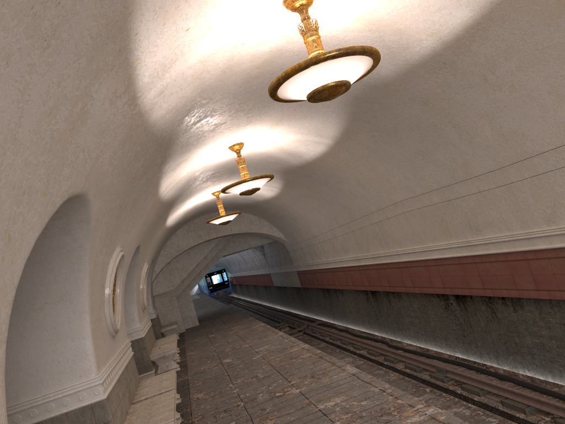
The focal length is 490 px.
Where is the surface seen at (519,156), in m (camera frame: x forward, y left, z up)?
(6.03, -2.92, 0.68)

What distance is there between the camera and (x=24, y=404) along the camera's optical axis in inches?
198

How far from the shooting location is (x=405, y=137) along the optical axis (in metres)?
7.50

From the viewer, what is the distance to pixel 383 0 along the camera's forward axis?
4597 millimetres

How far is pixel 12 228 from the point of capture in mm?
2659

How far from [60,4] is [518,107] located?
4.93 metres

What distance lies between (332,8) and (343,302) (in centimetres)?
1167

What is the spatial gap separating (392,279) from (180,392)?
514 centimetres

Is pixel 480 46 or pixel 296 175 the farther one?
pixel 296 175

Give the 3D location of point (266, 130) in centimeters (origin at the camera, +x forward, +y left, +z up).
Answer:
(843, 27, 141)

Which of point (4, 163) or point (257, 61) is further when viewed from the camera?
point (257, 61)

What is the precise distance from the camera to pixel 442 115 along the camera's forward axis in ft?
21.2

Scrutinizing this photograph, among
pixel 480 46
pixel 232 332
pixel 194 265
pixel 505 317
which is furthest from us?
pixel 194 265

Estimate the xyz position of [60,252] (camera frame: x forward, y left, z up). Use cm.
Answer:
(483, 218, -39)

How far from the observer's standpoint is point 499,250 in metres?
7.15

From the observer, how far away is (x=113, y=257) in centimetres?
661

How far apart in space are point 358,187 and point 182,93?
5.95 m

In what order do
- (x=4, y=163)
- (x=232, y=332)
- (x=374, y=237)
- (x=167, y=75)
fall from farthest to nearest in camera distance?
1. (x=232, y=332)
2. (x=374, y=237)
3. (x=167, y=75)
4. (x=4, y=163)

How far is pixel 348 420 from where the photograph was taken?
5194 mm

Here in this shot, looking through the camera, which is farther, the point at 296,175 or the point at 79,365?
the point at 296,175

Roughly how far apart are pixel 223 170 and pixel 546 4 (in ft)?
25.0

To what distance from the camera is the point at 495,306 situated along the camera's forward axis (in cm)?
780

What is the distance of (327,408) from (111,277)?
10.5ft
